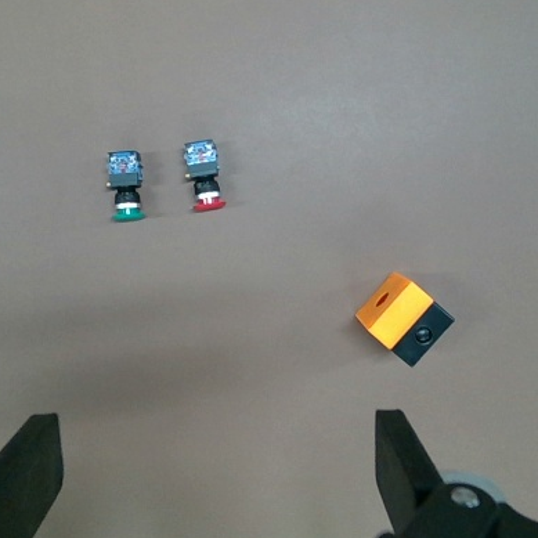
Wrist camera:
remaining gripper advance to the orange cube @ x=404, y=318?

That'd be 40.2 centimetres.

Give me the side offset to the orange cube @ x=404, y=318, measured from the fingertips.

It comes to 17.7 centimetres to the right.

